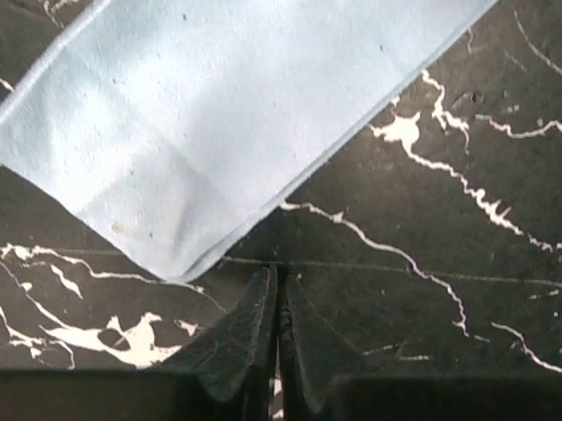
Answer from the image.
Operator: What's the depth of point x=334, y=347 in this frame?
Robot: 90 mm
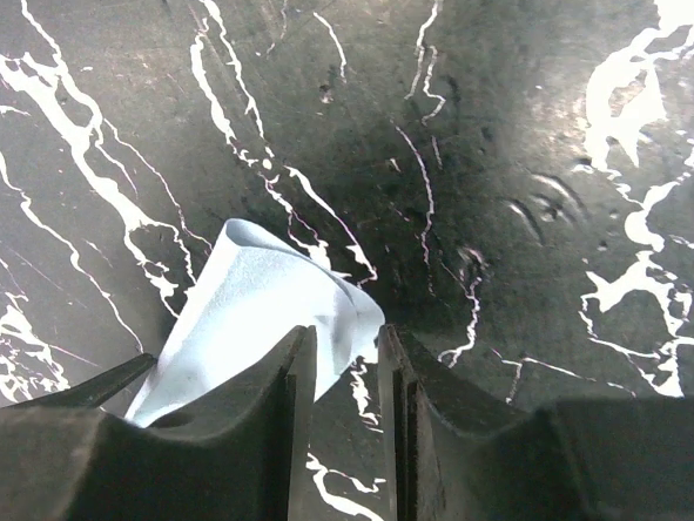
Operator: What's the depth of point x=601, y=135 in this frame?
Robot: 112 mm
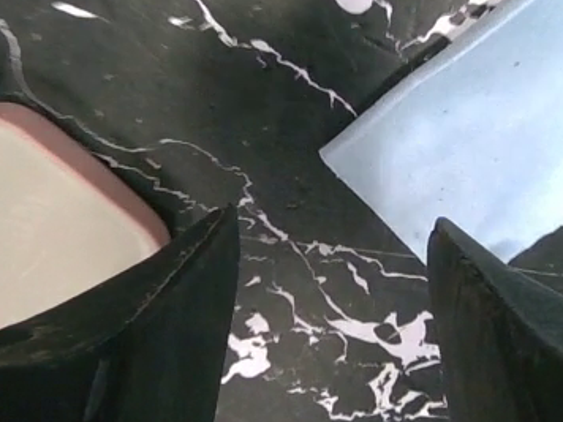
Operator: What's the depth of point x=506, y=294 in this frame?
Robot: 92 mm
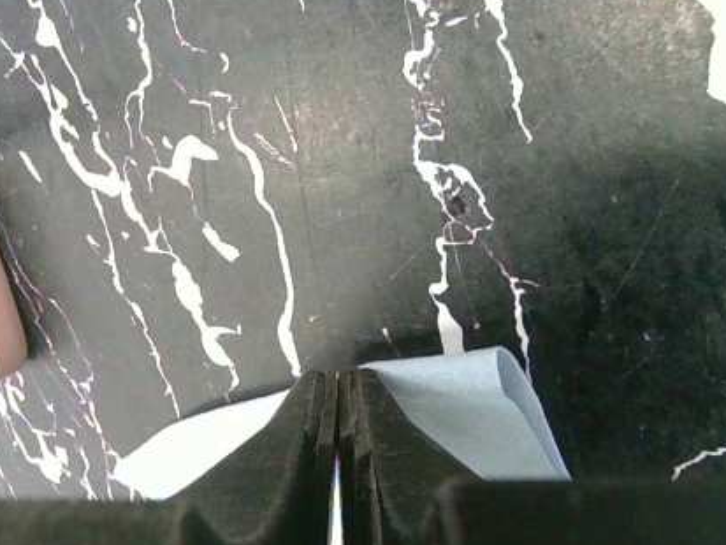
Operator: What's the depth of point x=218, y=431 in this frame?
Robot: 182 mm
